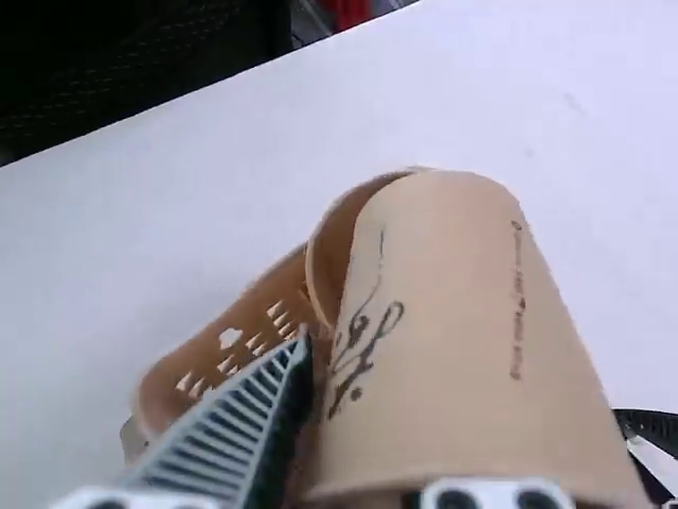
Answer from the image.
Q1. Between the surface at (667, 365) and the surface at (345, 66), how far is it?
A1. 30.9 centimetres.

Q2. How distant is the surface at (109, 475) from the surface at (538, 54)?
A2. 42.8 centimetres.

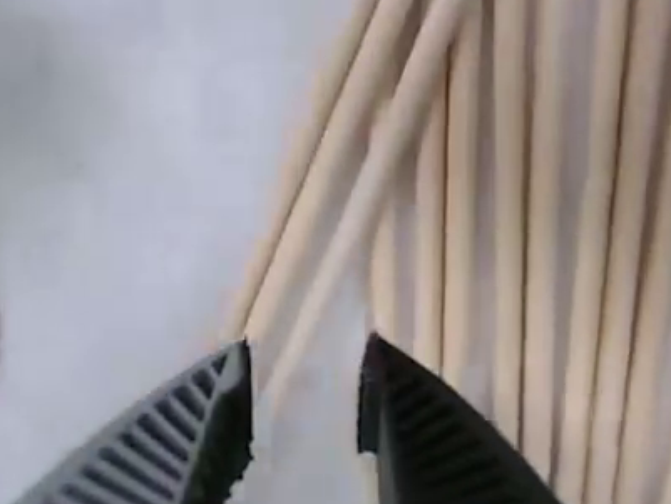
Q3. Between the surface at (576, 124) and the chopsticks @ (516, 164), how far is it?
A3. 1.4 centimetres.

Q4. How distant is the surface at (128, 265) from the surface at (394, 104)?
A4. 7.3 centimetres.

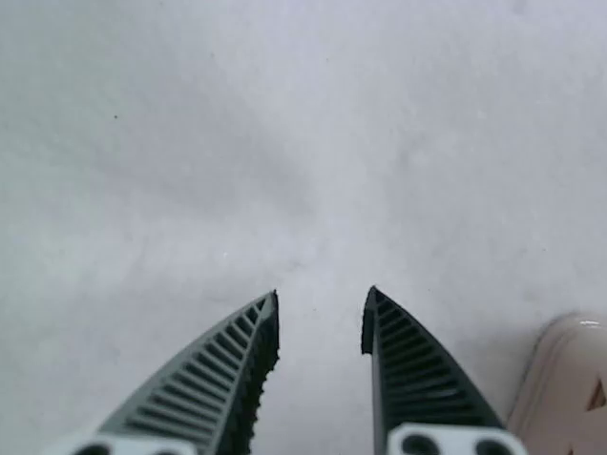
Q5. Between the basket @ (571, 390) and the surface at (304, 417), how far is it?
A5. 9.1 centimetres.

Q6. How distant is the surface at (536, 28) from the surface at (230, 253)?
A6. 12.6 centimetres.

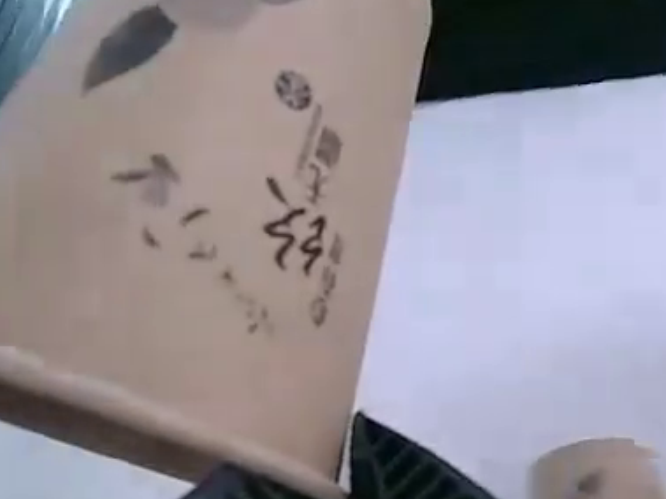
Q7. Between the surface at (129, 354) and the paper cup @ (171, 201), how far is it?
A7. 2.6 centimetres.

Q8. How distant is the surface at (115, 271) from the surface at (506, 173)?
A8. 34.5 centimetres.

